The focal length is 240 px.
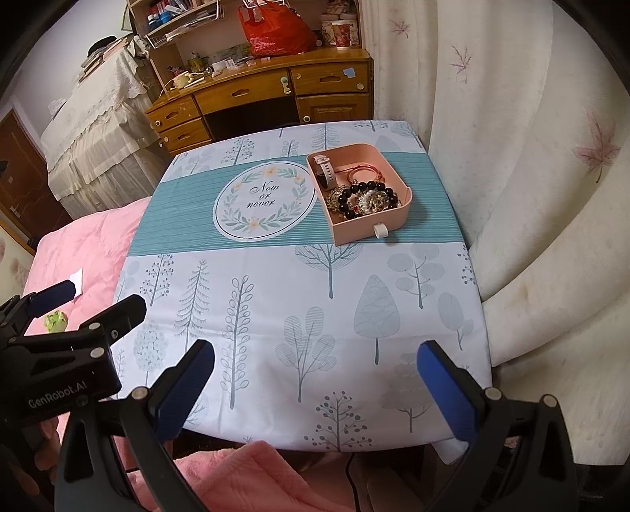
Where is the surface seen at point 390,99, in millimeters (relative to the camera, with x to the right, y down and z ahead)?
(235, -541, 593)

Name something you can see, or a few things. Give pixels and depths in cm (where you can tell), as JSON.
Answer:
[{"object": "pink tray", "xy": [366, 230], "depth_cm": 33.7}, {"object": "pale-strap watch", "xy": [328, 169], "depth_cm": 36.1}, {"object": "tree-print cloth", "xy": [299, 299], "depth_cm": 32.1}, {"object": "black bead bracelet", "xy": [370, 186]}]

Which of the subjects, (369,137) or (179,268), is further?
(369,137)

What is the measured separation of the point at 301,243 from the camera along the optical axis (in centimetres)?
36.3

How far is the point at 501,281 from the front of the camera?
24.6cm

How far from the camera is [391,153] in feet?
1.444

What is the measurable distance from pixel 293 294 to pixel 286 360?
3.53 inches

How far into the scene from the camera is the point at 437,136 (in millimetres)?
363

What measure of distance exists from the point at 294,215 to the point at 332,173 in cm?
9.3

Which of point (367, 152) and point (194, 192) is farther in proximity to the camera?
point (194, 192)

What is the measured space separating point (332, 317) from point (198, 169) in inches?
19.28

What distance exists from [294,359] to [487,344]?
25.9 cm

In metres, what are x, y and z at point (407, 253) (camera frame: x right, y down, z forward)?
(0.132, -0.026, 0.332)

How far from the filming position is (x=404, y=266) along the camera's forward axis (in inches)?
12.72

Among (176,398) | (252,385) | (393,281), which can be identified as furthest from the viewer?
(393,281)

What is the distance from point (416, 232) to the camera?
0.345 metres

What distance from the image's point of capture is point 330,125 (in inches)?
20.33

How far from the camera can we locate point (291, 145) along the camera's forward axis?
0.494m
